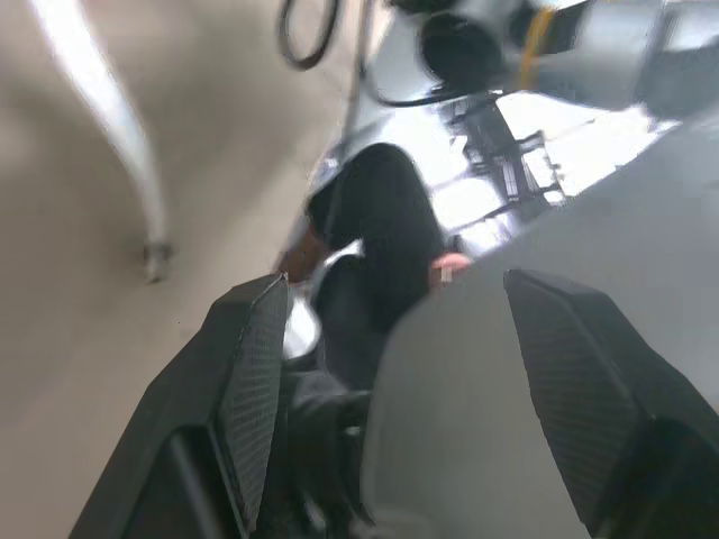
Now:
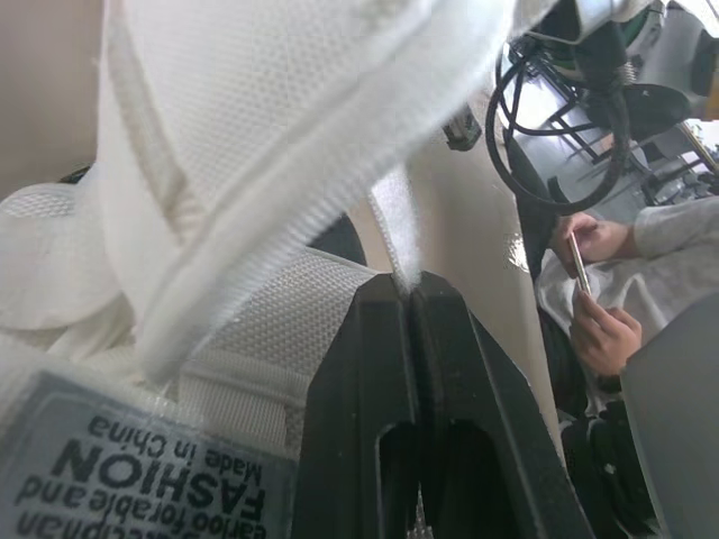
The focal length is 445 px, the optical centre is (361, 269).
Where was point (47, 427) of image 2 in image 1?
out of view
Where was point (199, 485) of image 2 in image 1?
out of view
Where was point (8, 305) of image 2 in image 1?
out of view
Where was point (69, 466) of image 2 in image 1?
out of view
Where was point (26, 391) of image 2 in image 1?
out of view
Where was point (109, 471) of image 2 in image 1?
out of view
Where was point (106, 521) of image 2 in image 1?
out of view
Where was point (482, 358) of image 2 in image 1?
on the gripper
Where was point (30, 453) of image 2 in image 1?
out of view
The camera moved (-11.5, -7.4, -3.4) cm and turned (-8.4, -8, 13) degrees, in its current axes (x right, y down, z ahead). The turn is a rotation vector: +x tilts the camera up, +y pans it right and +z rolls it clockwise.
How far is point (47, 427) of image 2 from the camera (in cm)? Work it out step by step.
Match in image 1: out of view, so can't triangulate
Depth ≈ 6.2 cm
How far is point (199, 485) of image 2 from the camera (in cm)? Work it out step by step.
Match in image 1: out of view, so can't triangulate
Depth ≈ 7.1 cm
